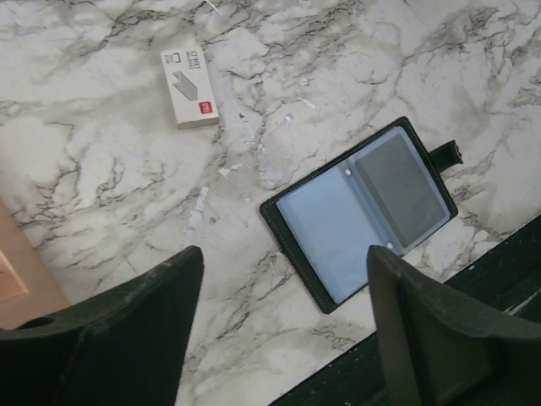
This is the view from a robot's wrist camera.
Say the depth of the small white box @ (188, 75). Give it in millimetres. Roughly is fine. Use a full sentence.

The photo places the small white box @ (188, 75) at a depth of 269 mm.

What distance separates point (98, 122) from the camera, in millimetres? Roughly is fine. Use a full sentence.

From the lens, point (98, 122) is about 271 mm away.

Point (210, 150) further away than point (442, 293)? Yes or no?

Yes

Where along the depth axis is point (389, 25), counting from the camera, in millimetres? Roughly is fine. Use a full sentence.

The range from the camera to point (389, 25) is 324 mm.

